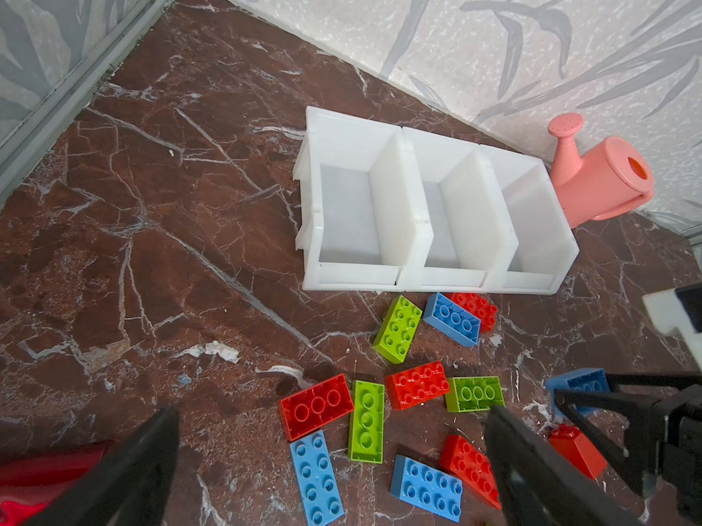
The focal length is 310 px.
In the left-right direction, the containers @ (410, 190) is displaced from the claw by 9.1 cm to the right.
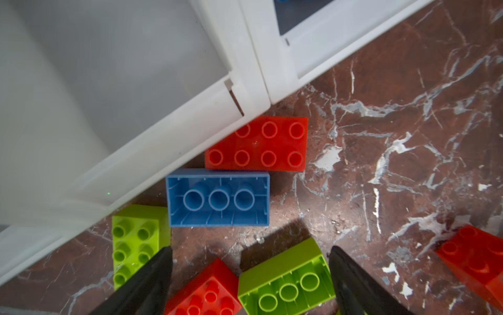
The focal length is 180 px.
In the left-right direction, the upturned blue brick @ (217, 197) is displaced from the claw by 2.0 cm to the left.
